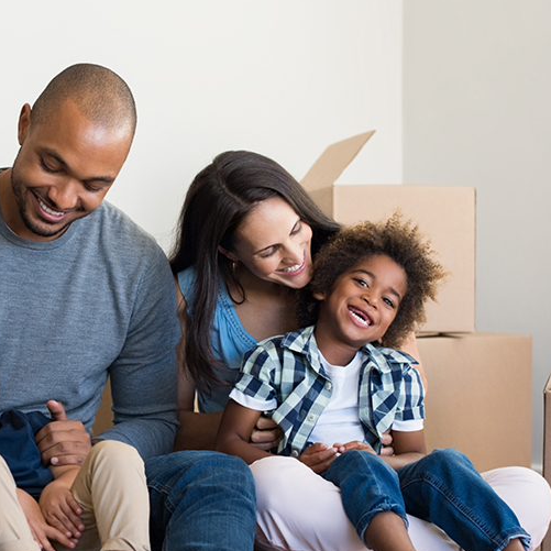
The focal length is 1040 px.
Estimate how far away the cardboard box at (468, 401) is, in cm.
204.3
